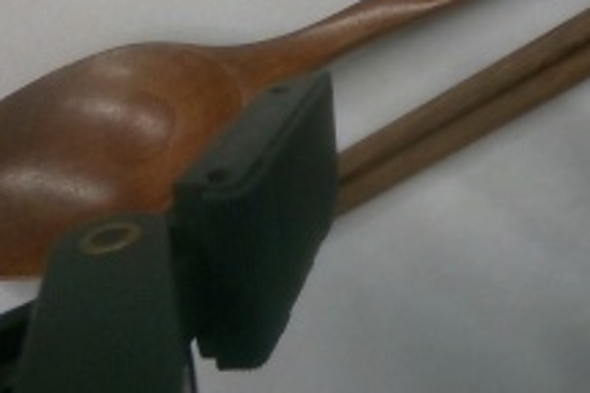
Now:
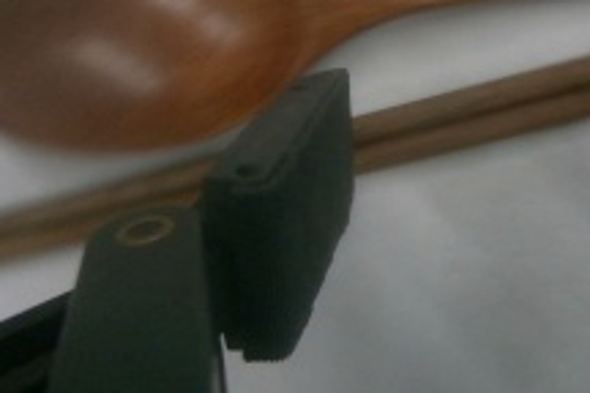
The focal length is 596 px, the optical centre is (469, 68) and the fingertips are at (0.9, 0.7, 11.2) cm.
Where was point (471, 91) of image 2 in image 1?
[414, 114]
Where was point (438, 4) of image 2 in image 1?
[354, 44]
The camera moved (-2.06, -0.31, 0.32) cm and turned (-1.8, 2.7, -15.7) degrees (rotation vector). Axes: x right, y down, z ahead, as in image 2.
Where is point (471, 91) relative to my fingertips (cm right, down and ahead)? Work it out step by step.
Same point in image 1: (414, 114)
Lens distortion: small
With the camera's turn undone = (414, 114) rotated by (1.8, -2.7, 15.7) degrees = (378, 75)
Parallax in x = 378 − 471 = -93 px
Pixels from centre = 378 − 469 = -91 px
Depth = (focal length × move right − pixels from centre × move ahead) ÷ parallax = (596 × (-2.06) − (-91) × 0.32) ÷ (-93) = (-1227.76 − (-29.12)) ÷ (-93) = -1198.64 ÷ (-93) = 12.9 cm
Right of the camera = (x − centre x) × depth ÷ focal length = (471 − 469) × 12.9 ÷ 596 = 0.0 cm
Down from the camera = (y − centre y) × depth ÷ focal length = (91 − 68) × 12.9 ÷ 596 = 0.5 cm
Offset = (right, down, depth) − fingertips = (0.0, 0.5, 12.9) − (0.9, 0.7, 11.2) = (-0.9, -0.2, 1.7) cm
Would closing now pinch that exact spot? no
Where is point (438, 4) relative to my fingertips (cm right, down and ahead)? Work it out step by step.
Same point in image 1: (354, 44)
Lens distortion: small
With the camera's turn undone = (354, 44) rotated by (1.8, -2.7, 15.7) degrees = (338, -9)
Parallax in x = 338 − 438 = -100 px
Pixels from centre = 338 − 469 = -131 px
Depth = (focal length × move right − pixels from centre × move ahead) ÷ parallax = (596 × (-2.06) − (-131) × 0.32) ÷ (-100) = (-1227.76 − (-41.92)) ÷ (-100) = -1185.84 ÷ (-100) = 11.9 cm
Right of the camera = (x − centre x) × depth ÷ focal length = (438 − 469) × 11.9 ÷ 596 = -0.6 cm
Down from the camera = (y − centre y) × depth ÷ focal length = (4 − 68) × 11.9 ÷ 596 = -1.3 cm
Offset = (right, down, depth) − fingertips = (-0.6, -1.3, 11.9) − (0.9, 0.7, 11.2) = (-1.5, -2.0, 0.7) cm
Would closing now pinch that exact spot? maybe
